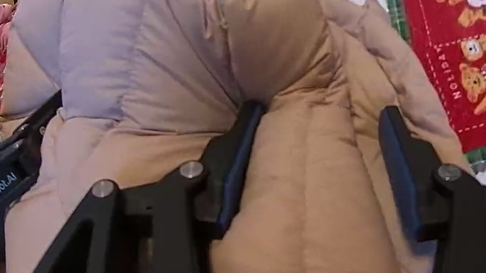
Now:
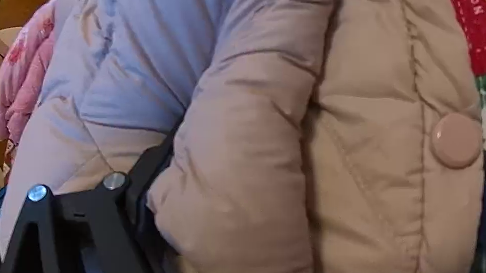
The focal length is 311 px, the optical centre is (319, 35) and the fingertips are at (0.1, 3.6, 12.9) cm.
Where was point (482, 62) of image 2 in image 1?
[464, 140]
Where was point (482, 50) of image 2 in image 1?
[463, 130]
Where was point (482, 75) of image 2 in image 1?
[465, 152]
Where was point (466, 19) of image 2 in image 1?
[447, 103]
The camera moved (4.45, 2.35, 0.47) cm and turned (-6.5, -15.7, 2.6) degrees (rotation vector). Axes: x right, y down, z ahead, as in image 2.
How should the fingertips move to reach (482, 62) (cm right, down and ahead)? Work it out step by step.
In image 1: (464, 140)
Lens distortion: too large to triangulate
Depth ≈ 11.2 cm
Right of the camera ≈ 6.5 cm
Down from the camera ≈ 1.1 cm
Offset = (right, down, depth) - fingertips = (6.5, 1.1, 11.2) - (0.1, 3.6, 12.9) = (6.4, -2.5, -1.7) cm
Would closing now pinch that exact spot? no
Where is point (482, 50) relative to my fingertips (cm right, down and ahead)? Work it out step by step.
In image 1: (463, 130)
Lens distortion: too large to triangulate
Depth ≈ 11.6 cm
Right of the camera ≈ 6.8 cm
Down from the camera ≈ 0.6 cm
Offset = (right, down, depth) - fingertips = (6.8, 0.6, 11.6) - (0.1, 3.6, 12.9) = (6.7, -3.0, -1.3) cm
Would closing now pinch that exact spot? no
